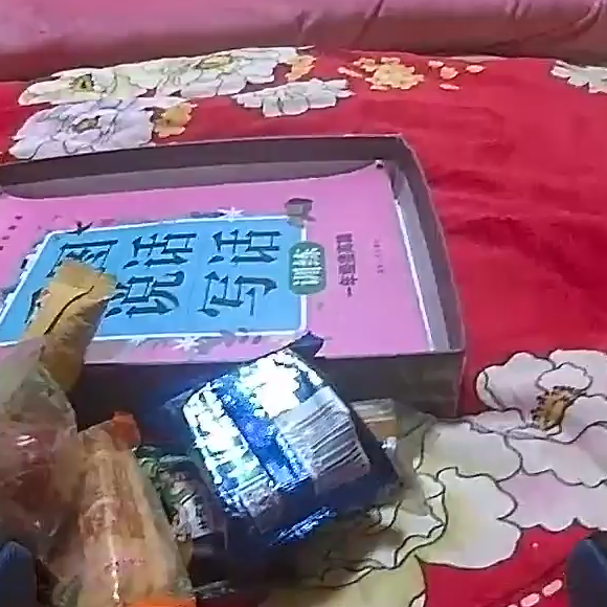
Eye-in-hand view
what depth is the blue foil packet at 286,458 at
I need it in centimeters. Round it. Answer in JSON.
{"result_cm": 19}

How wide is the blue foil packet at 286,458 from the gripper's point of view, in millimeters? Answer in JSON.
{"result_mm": 49}

